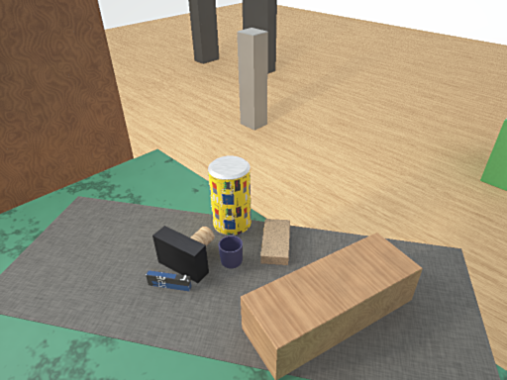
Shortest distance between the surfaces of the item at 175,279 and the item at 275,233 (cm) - 11.1 cm
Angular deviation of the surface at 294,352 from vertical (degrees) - 0 deg
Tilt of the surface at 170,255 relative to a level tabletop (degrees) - 90 deg
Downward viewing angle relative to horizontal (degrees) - 36 deg
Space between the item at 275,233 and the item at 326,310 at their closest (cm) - 6.1 cm
